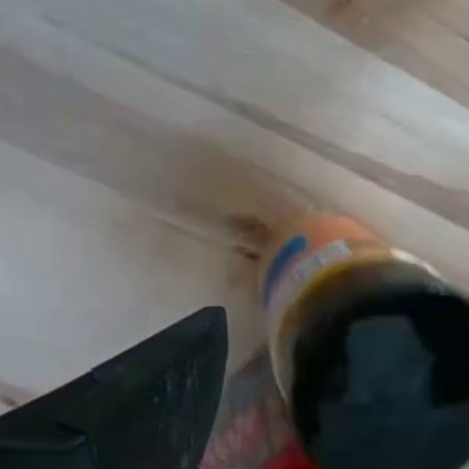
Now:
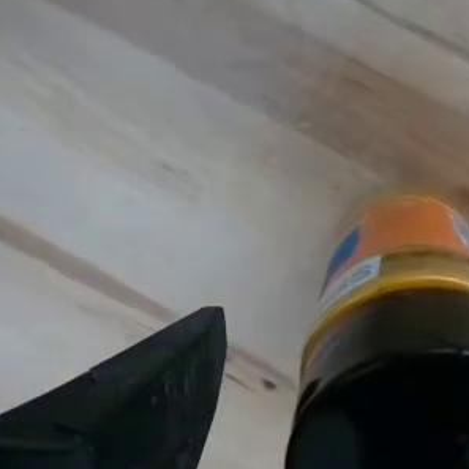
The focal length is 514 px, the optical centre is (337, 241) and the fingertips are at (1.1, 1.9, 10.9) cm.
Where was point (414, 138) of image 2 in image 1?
[188, 175]
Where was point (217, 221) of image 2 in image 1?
out of view
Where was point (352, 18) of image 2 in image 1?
[123, 72]
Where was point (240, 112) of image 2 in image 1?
[19, 159]
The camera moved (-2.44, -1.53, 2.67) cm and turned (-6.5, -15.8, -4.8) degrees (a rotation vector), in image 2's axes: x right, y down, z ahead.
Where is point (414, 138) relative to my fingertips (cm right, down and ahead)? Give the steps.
Same point in image 1: (188, 175)
Lens distortion: small
Without the rotation = (188, 175) rotated by (6.5, 15.8, 4.8) degrees = (340, 112)
Parallax in x = 340 - 414 = -74 px
Pixels from centre = 340 - 337 = 3 px
Depth = (focal length * move right - pixels from centre * move ahead) / parallax = (514 * (-2.44) - 3 * 2.67) / (-74) = (-1254.16 - 8.01) / (-74) = -1262.17 / (-74) = 17.1 cm
Right of the camera = (x - centre x) * depth / focal length = (414 - 337) * 17.1 / 514 = 2.6 cm
Down from the camera = (y - centre y) * depth / focal length = (138 - 241) * 17.1 / 514 = -3.4 cm
From the fingertips = (right, down, depth) - fingertips = (2.6, -3.4, 17.1) - (1.1, 1.9, 10.9) = (1.5, -5.3, 6.2) cm
Between the fingers? no
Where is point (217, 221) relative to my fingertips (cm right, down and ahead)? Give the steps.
Same point in image 1: out of view, so can't triangulate
Estimated depth ≈ 18.3 cm
Right of the camera = (x - centre x) * depth / focal length = (217 - 337) * 18.3 / 514 = -4.3 cm
Down from the camera = (y - centre y) * depth / focal length = (221 - 241) * 18.3 / 514 = -0.7 cm
From the fingertips = (right, down, depth) - fingertips = (-4.3, -0.7, 18.3) - (1.1, 1.9, 10.9) = (-5.4, -2.6, 7.4) cm
Between the fingers? no
